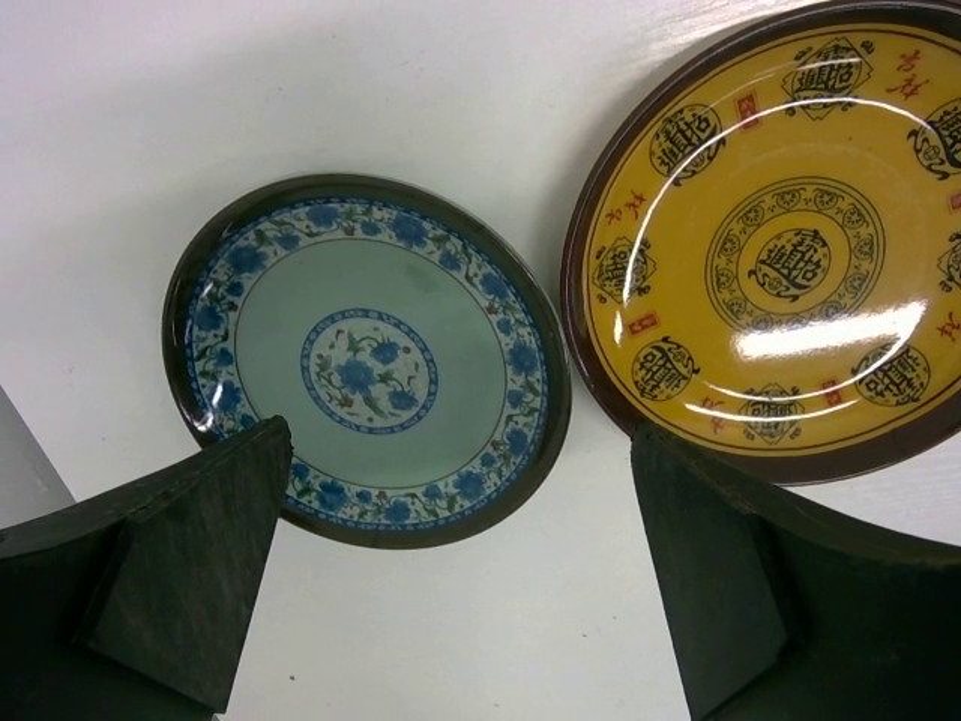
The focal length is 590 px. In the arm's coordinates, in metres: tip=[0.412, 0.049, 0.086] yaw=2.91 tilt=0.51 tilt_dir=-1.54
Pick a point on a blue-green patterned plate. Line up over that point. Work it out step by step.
Blue-green patterned plate: at (346, 307)
Where the gripper would land: (493, 343)
Offset right in the picture ≈ -0.053 m
Offset up in the picture ≈ 0.012 m
Picture right, in the arm's axes = (cos(yaw), sin(yaw)) = (cos(2.91), sin(2.91)) = (-0.973, 0.230)
Picture up, in the arm's axes = (-sin(yaw), cos(yaw)) = (-0.230, -0.973)
Move = offset right × picture right + offset up × picture up = -0.053 × (-0.973, 0.230) + 0.012 × (-0.230, -0.973) = (0.049, -0.024) m
Target = tip + move = (0.412, 0.049) + (0.049, -0.024) = (0.461, 0.025) m
Distance to move = √(0.049² + (-0.024)²) = 0.055 m
Already lined up (within 0.02 m)? 0.055 ≥ 0.02, so no
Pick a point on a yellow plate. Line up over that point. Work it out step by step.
Yellow plate: at (762, 259)
Where the gripper would land: (493, 343)
Offset right in the picture ≈ 0.089 m
Offset up in the picture ≈ 0.032 m
Picture right, in the arm's axes = (cos(yaw), sin(yaw)) = (cos(2.91), sin(2.91)) = (-0.973, 0.230)
Picture up, in the arm's axes = (-sin(yaw), cos(yaw)) = (-0.230, -0.973)
Move = offset right × picture right + offset up × picture up = 0.089 × (-0.973, 0.230) + 0.032 × (-0.230, -0.973) = (-0.094, -0.011) m
Target = tip + move = (0.412, 0.049) + (-0.094, -0.011) = (0.318, 0.038) m
Distance to move = √((-0.094)² + (-0.011)²) = 0.095 m
Already lined up (within 0.02 m)? 0.095 ≥ 0.02, so no
